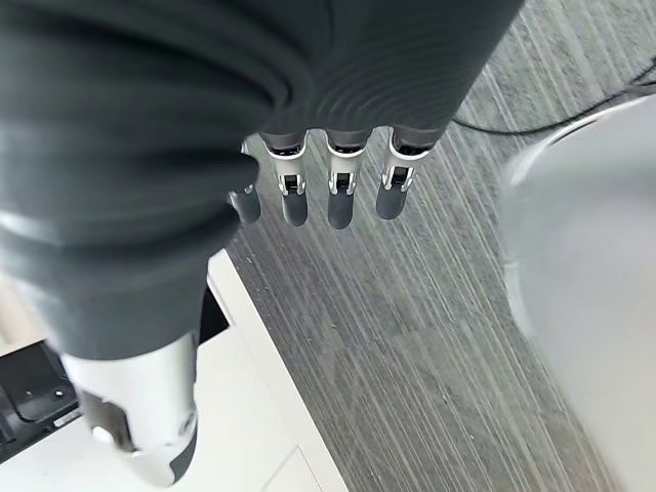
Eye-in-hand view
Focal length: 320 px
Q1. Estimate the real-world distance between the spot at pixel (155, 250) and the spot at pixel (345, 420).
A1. Straight line: 1140 millimeters.

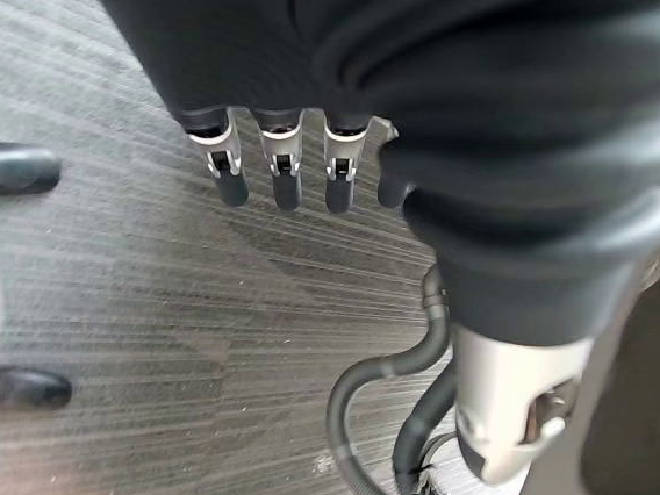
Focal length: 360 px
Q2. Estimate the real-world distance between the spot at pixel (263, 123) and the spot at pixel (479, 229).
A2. Straight line: 107 millimeters.

